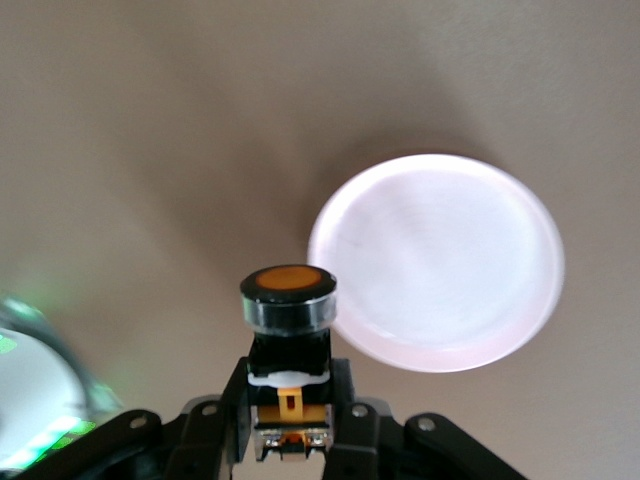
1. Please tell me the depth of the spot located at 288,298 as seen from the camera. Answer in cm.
12.7 cm.
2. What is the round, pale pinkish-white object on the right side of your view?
A plate
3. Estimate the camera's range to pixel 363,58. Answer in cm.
27.0 cm.
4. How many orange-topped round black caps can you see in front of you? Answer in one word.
One
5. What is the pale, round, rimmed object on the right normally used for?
Serving or holding food
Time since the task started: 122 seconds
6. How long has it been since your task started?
It has been 122 seconds since the task started.
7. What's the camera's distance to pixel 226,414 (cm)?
11.6 cm.
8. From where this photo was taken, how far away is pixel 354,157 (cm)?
29.8 cm.
